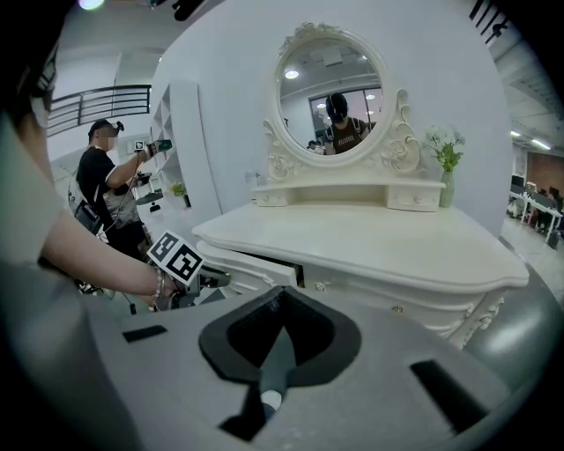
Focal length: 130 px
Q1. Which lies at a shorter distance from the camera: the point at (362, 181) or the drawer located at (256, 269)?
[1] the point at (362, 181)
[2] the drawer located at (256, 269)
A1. [2] the drawer located at (256, 269)

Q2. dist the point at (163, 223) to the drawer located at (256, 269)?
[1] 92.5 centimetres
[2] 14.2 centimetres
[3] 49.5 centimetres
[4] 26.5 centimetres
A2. [1] 92.5 centimetres

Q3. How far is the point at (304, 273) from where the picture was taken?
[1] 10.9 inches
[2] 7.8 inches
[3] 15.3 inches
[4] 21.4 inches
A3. [1] 10.9 inches

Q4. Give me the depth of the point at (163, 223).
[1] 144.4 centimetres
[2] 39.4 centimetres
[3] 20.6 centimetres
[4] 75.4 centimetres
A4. [4] 75.4 centimetres

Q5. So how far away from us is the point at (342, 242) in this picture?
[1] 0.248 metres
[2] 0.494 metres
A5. [1] 0.248 metres

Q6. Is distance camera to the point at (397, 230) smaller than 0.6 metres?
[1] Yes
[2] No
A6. [1] Yes

